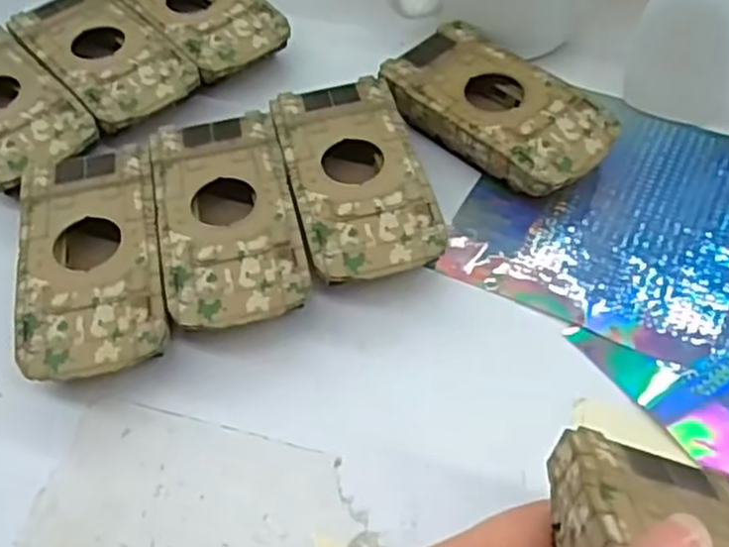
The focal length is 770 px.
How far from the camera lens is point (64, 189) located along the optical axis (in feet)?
0.97

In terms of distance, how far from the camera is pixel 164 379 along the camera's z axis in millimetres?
268

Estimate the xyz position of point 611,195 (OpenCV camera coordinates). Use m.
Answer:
(0.101, -0.032, 0.311)

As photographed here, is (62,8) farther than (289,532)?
Yes

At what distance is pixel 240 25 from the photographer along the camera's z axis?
0.36 m

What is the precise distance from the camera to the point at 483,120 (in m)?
0.31

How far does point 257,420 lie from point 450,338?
73 mm

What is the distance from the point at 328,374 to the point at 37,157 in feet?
0.50

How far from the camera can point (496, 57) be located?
1.088ft

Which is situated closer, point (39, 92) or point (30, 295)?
point (30, 295)

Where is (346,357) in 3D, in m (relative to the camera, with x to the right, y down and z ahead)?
(-0.006, 0.029, 0.270)

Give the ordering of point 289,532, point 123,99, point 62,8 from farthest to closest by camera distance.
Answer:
point 62,8 > point 123,99 > point 289,532

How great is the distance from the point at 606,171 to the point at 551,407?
11.4cm

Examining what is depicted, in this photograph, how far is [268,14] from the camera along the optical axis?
361mm

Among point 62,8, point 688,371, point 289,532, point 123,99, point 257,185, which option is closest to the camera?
point 289,532

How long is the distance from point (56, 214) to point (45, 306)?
1.63 inches

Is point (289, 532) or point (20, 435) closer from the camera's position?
point (289, 532)

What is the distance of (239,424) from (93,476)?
5.0 cm

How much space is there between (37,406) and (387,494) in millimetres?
126

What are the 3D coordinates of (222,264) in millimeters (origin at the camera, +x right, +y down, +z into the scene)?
(-50, -3, 271)

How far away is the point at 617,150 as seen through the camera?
326 millimetres

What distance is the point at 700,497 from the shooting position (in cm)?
17.8

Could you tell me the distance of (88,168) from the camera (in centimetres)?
30.0
